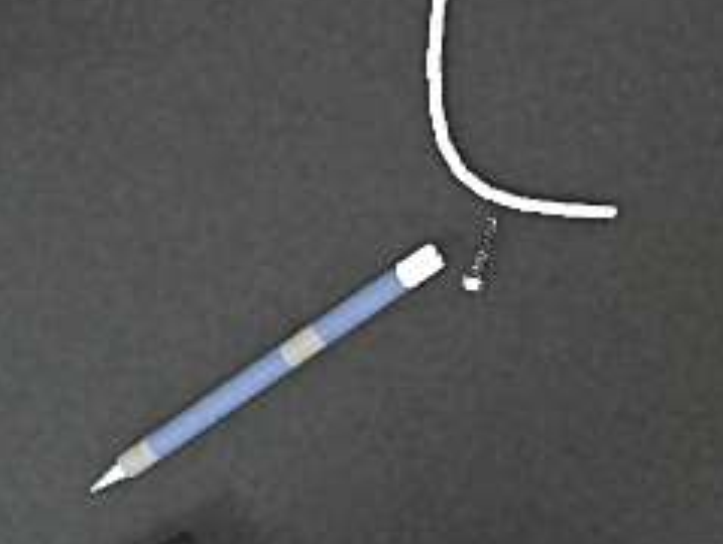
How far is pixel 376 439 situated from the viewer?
1.269 feet

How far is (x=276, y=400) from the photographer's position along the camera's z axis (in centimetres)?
38.8

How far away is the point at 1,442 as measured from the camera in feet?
1.320

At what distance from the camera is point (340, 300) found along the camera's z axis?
378 mm

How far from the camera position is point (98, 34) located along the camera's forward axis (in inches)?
14.54

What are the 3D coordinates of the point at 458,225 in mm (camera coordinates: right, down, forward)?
(33, -16, 368)

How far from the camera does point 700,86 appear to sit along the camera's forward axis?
0.350 metres

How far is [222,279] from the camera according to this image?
38.1 cm

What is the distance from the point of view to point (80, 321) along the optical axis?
39.0 cm

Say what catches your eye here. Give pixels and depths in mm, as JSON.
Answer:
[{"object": "bolt", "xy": [479, 258], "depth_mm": 365}, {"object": "pen", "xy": [273, 364], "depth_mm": 376}]
